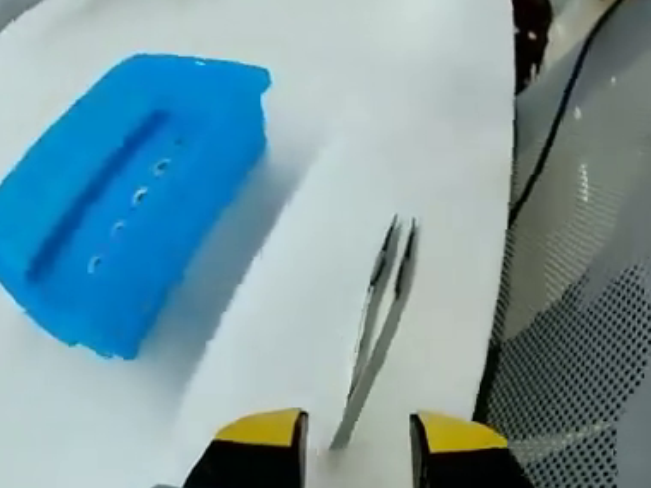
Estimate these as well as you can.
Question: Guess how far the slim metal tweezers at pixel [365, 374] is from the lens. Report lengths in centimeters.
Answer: 15.0

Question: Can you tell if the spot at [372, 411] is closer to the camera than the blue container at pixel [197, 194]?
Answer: Yes.

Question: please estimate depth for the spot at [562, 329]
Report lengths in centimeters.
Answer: 17.1

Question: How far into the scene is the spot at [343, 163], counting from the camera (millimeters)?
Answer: 216

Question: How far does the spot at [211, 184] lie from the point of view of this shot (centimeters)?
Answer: 17.6

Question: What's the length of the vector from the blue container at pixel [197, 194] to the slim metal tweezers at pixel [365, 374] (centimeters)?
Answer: 11.4

